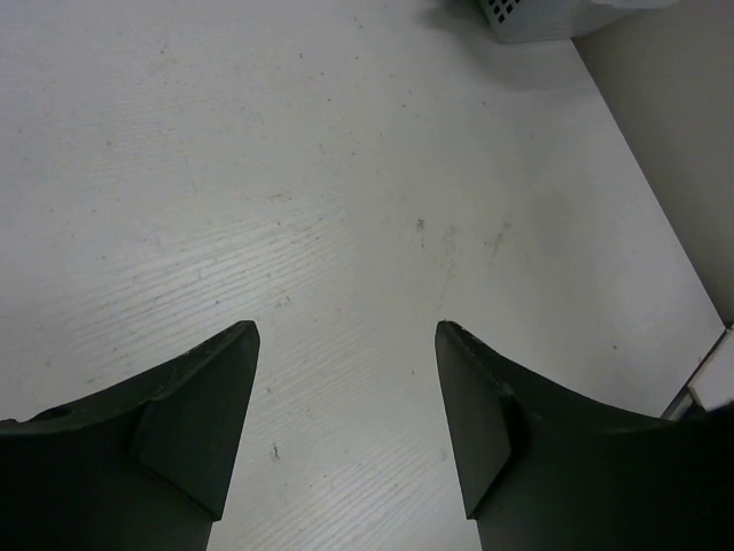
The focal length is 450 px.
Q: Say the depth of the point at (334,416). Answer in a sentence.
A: From the lens, the point at (334,416) is about 279 mm away.
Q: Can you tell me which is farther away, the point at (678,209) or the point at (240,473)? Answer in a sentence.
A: Of the point at (678,209) and the point at (240,473), the one farther from the camera is the point at (678,209).
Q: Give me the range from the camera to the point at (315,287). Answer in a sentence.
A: The point at (315,287) has a depth from the camera of 296 mm.
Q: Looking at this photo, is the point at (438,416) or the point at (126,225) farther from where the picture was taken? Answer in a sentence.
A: Of the point at (438,416) and the point at (126,225), the more distant from the viewpoint is the point at (438,416).
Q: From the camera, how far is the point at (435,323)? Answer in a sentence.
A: The estimated depth of the point at (435,323) from the camera is 336 mm.
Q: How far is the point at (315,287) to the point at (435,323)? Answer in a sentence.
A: The straight-line distance between the point at (315,287) and the point at (435,323) is 98 mm.
